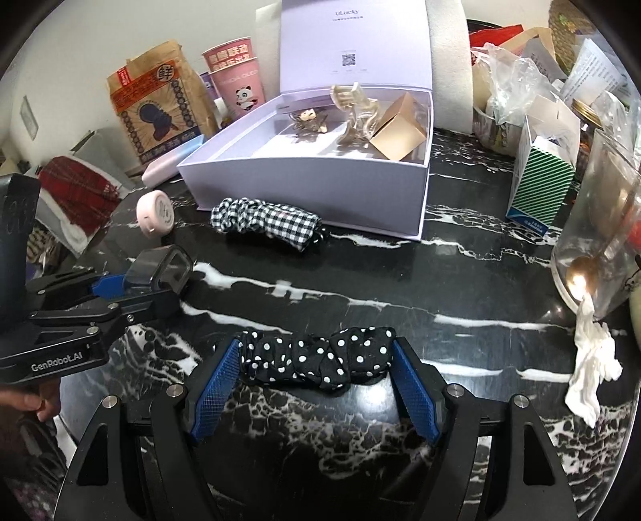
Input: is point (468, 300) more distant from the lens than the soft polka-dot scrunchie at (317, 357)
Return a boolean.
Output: True
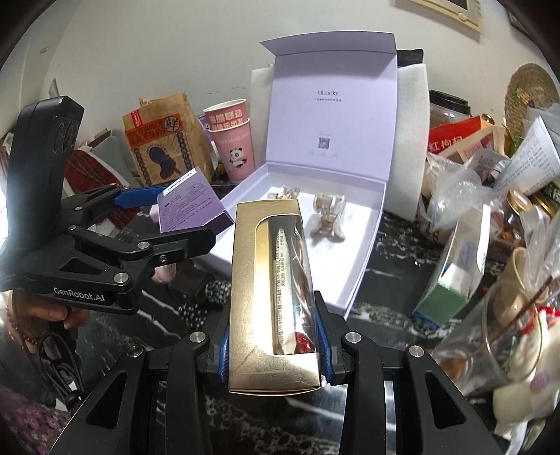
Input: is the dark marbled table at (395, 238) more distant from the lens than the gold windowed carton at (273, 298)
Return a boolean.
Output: True
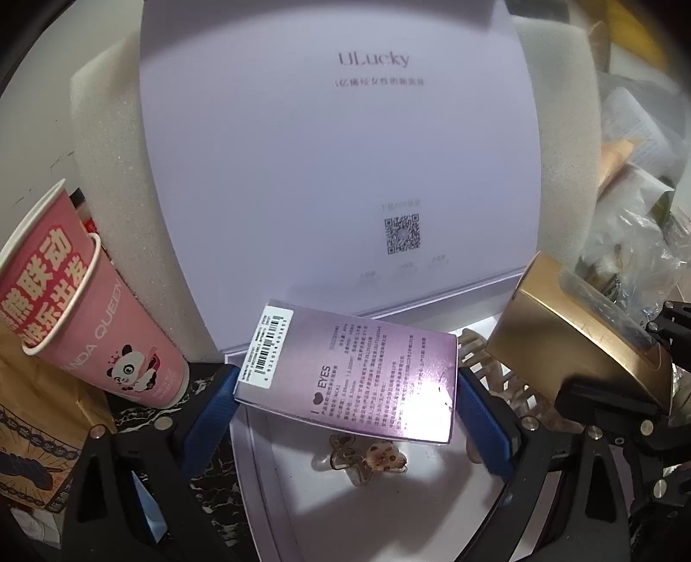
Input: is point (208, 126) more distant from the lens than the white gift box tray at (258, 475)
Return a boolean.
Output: False
